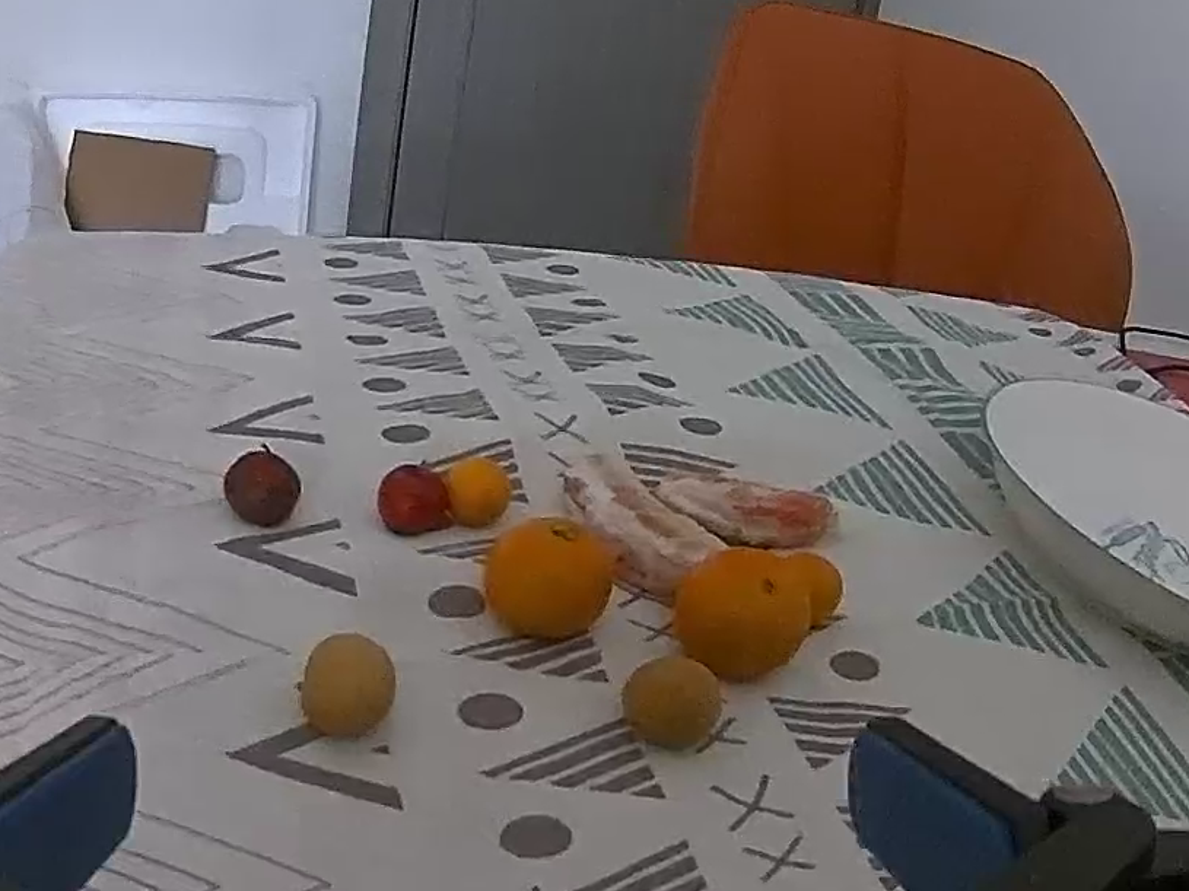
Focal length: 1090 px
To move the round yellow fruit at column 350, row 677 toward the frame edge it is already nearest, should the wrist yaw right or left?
right
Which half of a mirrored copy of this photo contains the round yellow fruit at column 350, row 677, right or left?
right
